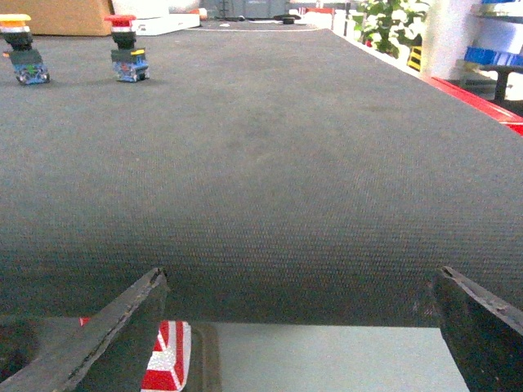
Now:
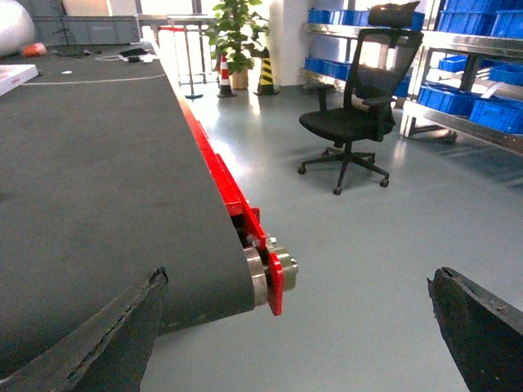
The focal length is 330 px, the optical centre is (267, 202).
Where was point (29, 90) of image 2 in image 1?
[190, 32]
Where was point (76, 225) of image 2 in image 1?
[248, 113]
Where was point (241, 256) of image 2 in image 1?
out of view
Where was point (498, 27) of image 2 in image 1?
out of view
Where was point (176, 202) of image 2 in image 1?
[401, 109]
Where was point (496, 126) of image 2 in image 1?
out of view
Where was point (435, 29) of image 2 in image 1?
out of view
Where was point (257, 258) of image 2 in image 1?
out of view
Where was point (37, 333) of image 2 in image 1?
[184, 247]
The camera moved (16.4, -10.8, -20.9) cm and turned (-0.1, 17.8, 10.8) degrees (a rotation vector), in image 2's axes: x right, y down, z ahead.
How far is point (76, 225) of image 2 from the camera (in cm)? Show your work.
Match in image 1: (248, 113)
Lens distortion: small
With the camera's turn undone = (248, 113) rotated by (0.1, -17.8, -10.8) degrees = (122, 121)
Parallax in y = 121 − 225 = -104 px
Pixels from centre = 121 − 202 = -81 px
Depth = (focal length × move down − pixels from centre × move ahead) ÷ parallax = (330 × (-10.8) − (-81) × (-20.9)) ÷ (-104) = (-3564 − 1692.9) ÷ (-104) = -5256.9 ÷ (-104) = 50.5 cm
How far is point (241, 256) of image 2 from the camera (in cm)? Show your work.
Match in image 1: out of view, so can't triangulate
Estimated depth ≈ 45.1 cm
